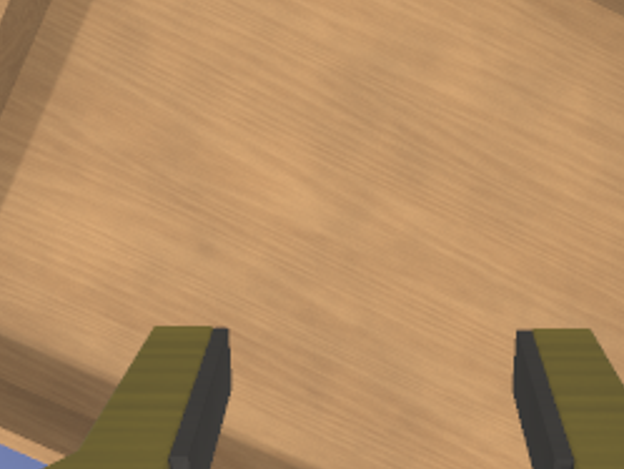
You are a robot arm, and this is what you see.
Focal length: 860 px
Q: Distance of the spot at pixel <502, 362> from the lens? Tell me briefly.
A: Roughly 34.1 cm from the viewpoint.
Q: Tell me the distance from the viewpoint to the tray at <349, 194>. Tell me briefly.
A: That's 33.4 cm.
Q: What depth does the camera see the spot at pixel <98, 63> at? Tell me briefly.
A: Maybe 33.2 cm.
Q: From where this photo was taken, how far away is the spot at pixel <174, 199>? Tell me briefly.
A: Roughly 33.8 cm.
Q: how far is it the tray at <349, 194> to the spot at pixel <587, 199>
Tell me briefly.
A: Roughly 9.3 cm in a straight line.
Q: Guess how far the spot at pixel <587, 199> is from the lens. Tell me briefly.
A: That's 32.9 cm.
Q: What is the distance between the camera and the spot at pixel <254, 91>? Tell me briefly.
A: It's about 33.0 cm away.
